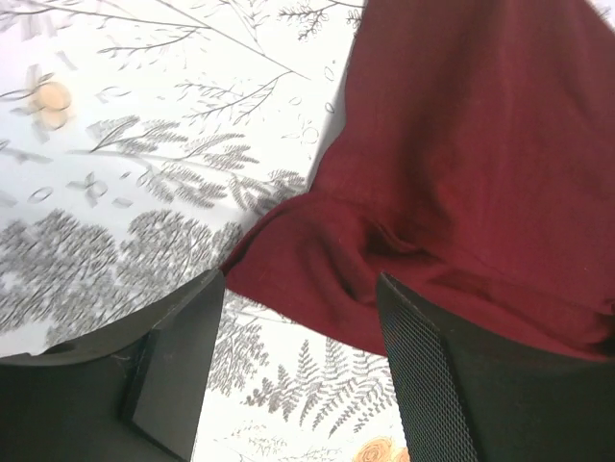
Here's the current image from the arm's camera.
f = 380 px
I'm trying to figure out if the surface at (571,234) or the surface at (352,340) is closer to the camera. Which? surface at (352,340)
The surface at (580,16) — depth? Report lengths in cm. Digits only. 21.7
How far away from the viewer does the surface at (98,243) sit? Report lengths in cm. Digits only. 16.0
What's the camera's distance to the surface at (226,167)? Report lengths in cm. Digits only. 17.1
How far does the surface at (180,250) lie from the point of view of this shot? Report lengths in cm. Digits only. 17.6
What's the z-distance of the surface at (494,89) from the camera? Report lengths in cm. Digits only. 17.8
